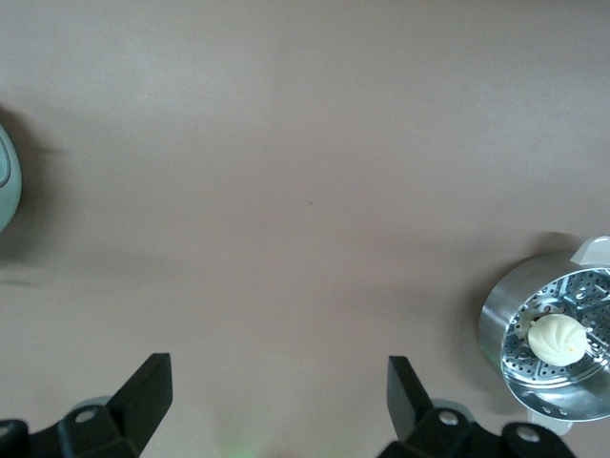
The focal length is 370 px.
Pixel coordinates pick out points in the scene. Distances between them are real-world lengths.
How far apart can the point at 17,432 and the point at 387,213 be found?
49.7 cm

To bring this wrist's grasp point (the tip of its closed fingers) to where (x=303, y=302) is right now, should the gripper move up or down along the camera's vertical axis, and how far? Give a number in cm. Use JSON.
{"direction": "down", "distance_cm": 5.5}

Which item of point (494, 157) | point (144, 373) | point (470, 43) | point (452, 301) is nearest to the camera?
point (144, 373)

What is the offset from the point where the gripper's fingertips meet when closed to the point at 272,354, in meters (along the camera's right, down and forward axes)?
(-0.048, 0.145, 0.447)

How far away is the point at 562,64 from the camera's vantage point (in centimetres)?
49.5

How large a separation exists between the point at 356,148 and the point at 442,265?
0.223 metres

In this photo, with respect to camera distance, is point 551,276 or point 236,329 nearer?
point 551,276

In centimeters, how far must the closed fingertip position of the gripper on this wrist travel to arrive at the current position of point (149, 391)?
5.7

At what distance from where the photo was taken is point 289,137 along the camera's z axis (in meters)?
0.526

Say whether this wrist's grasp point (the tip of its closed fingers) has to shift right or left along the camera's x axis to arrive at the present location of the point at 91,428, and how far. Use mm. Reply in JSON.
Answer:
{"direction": "left", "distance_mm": 49}

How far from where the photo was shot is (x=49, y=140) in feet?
1.756

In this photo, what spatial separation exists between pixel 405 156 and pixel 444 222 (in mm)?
116

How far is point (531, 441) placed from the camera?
9.3 cm

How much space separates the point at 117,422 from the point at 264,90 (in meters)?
0.473

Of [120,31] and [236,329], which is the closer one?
[120,31]

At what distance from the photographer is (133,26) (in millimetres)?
496

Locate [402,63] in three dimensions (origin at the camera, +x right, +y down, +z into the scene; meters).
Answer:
(0.130, -0.227, 0.500)

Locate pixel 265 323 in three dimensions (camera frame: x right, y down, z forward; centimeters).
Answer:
(-6.8, 15.1, 59.7)

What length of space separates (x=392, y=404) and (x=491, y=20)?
53.2 cm

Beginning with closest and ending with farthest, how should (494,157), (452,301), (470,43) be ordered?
(470,43), (494,157), (452,301)

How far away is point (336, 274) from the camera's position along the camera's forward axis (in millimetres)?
574

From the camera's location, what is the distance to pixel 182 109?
0.520 meters

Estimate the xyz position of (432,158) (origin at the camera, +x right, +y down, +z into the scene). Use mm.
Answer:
(179, -103, 529)

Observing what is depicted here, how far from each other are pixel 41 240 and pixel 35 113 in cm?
19.3

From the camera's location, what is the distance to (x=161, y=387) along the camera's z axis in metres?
0.141

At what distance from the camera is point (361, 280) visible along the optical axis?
57.5cm

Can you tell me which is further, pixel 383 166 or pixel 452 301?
pixel 452 301
